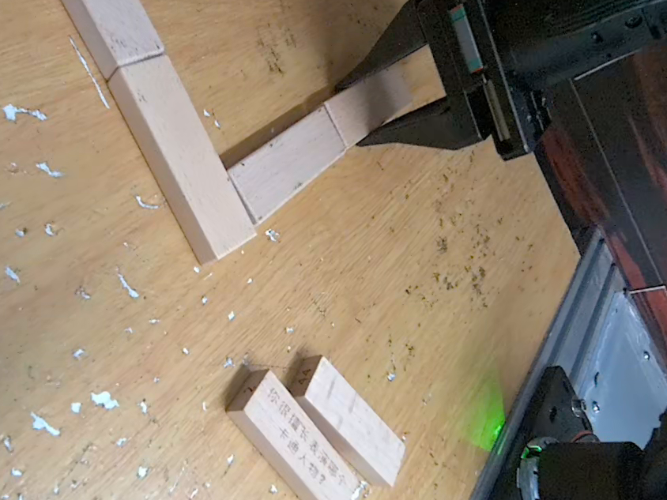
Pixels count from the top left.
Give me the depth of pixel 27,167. 19.4 cm
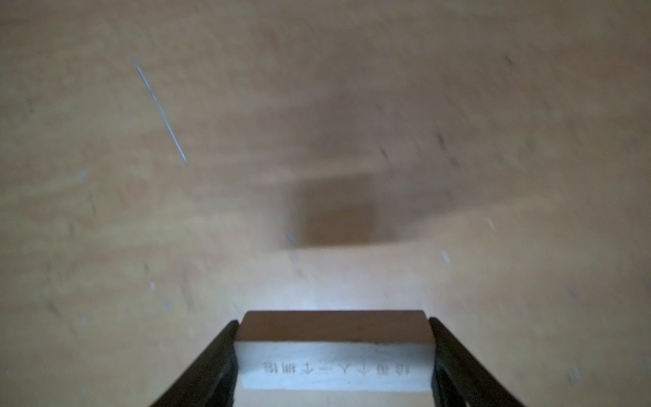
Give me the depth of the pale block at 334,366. 7.7 cm
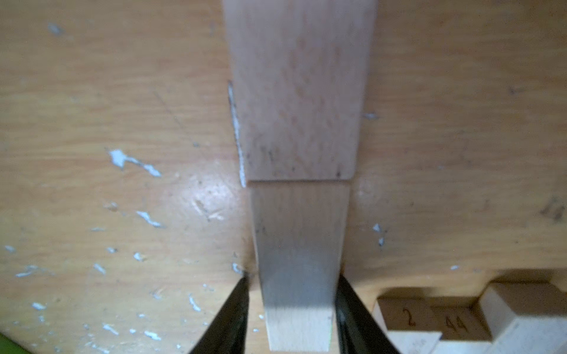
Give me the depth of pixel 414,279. 8.7 cm
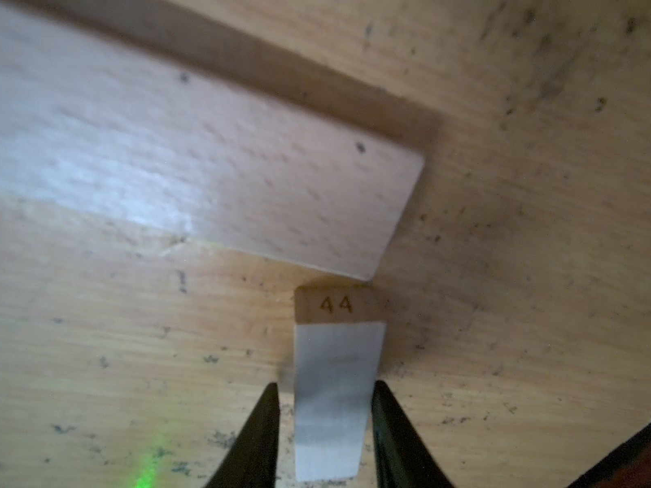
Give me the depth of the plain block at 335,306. 7.3 cm
